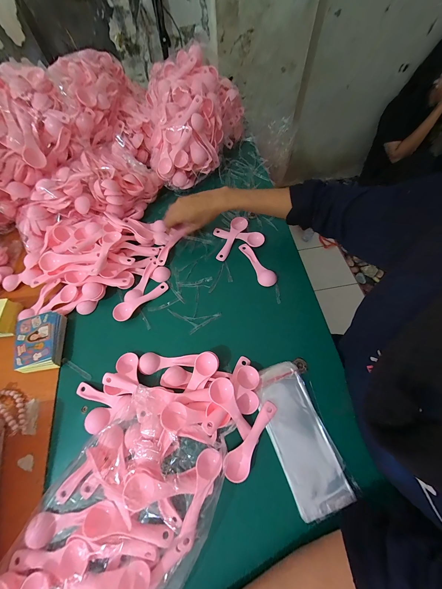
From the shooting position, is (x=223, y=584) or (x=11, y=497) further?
(x=11, y=497)

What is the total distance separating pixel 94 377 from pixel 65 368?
0.188 feet

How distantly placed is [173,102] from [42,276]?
0.462 m

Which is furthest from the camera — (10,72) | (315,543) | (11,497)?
(10,72)

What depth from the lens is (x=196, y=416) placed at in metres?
0.316

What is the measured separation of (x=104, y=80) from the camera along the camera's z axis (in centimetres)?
47.8

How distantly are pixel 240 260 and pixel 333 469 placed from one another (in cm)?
36.2

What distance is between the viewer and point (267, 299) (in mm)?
412

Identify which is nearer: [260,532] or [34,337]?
[260,532]

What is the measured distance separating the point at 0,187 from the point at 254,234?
50.2cm

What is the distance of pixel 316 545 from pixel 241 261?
0.418 meters

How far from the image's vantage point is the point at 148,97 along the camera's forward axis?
0.529 meters

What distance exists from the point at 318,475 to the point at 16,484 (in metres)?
0.436

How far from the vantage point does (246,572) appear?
10.40 inches

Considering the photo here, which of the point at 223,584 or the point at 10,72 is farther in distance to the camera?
the point at 10,72

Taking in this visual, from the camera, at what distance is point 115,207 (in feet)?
1.578

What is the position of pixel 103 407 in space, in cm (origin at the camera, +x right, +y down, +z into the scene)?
(-19.1, 18.3, 35.2)

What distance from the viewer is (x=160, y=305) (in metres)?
0.423

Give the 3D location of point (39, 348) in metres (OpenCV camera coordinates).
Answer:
(-0.309, 0.092, 0.370)

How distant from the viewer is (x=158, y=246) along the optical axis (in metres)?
0.479

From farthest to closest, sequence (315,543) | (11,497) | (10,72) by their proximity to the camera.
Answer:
(10,72)
(11,497)
(315,543)

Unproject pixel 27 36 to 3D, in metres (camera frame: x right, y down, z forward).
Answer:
(-0.743, -0.991, 0.830)

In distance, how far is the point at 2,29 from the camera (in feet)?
2.647
